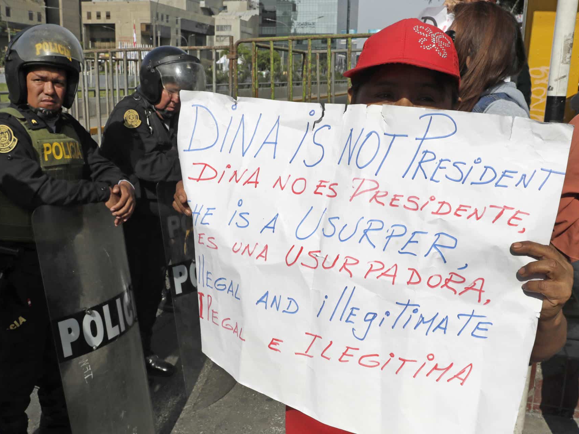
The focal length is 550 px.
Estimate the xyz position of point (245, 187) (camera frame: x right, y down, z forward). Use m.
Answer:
(-0.12, -0.08, 1.52)

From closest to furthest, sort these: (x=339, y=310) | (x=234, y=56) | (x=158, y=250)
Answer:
(x=339, y=310) < (x=158, y=250) < (x=234, y=56)

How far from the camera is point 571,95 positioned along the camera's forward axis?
491cm

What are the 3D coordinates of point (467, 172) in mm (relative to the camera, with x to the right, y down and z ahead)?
(412, -104, 1265)

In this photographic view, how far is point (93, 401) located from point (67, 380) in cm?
15

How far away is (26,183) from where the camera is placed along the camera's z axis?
2.21 meters

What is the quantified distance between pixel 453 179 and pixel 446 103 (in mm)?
347

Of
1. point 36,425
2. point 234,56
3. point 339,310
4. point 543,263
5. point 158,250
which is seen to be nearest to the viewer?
point 543,263

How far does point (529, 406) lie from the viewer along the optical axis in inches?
117

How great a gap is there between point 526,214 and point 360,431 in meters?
0.68

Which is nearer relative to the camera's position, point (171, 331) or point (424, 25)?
point (424, 25)

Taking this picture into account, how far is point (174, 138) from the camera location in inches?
140

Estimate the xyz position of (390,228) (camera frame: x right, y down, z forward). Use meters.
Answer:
(0.25, 0.03, 1.34)

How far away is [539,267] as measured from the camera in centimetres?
117

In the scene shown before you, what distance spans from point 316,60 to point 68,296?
576 centimetres

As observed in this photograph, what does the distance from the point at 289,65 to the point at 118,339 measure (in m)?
3.68

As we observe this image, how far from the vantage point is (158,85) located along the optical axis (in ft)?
11.4

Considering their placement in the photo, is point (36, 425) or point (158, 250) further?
point (158, 250)

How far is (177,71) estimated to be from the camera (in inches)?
137

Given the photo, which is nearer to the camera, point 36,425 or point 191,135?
point 191,135

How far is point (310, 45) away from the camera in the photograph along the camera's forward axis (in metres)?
5.16

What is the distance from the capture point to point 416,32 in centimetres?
145

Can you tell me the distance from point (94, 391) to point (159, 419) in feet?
2.81
